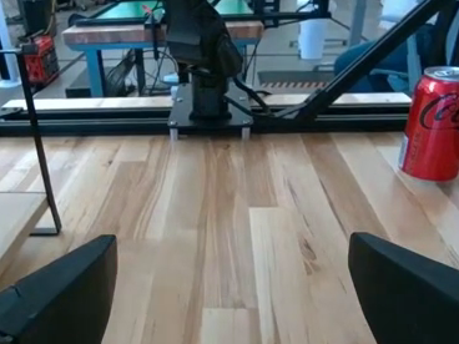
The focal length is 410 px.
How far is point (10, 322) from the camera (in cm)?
6.1
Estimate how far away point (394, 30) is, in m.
0.539
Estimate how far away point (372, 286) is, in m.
0.094
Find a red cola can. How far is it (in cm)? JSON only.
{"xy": [448, 94], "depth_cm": 42.0}
